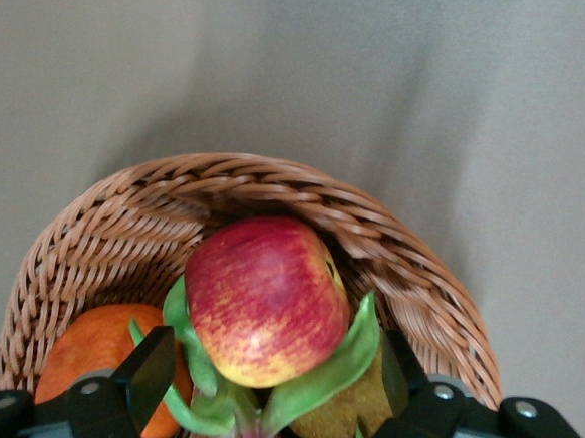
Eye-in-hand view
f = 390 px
Question: Which side of the orange at pixel (94, 350), right or left from the camera's view, is farther from the apple at pixel (266, 314) for a hand to reach in?
Answer: Left.

Question: Could the gripper sweep through the whole left half of the photo and hit the orange at pixel (94, 350)?
Answer: Yes.

